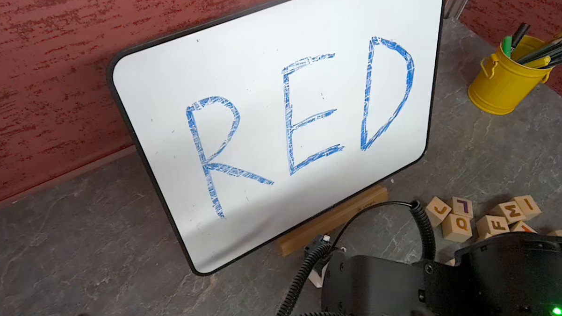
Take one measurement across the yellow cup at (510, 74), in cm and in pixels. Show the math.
Physical size ≈ 9.8 cm
Edge pixels: (492, 53), (528, 94)
Size in the image = √((528 − 492)² + (94 − 53)²) = 55 px
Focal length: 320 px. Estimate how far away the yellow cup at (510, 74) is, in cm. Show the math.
Depth = focal length × physical size ÷ size in the image = 320 × 9.8 ÷ 55 = 57.0 cm
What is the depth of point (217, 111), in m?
0.339
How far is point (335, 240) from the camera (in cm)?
51.2
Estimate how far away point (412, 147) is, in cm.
51.0
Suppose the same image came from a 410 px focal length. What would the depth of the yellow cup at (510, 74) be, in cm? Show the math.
Depth = focal length × physical size ÷ size in the image = 410 × 9.8 ÷ 55 = 73.1 cm
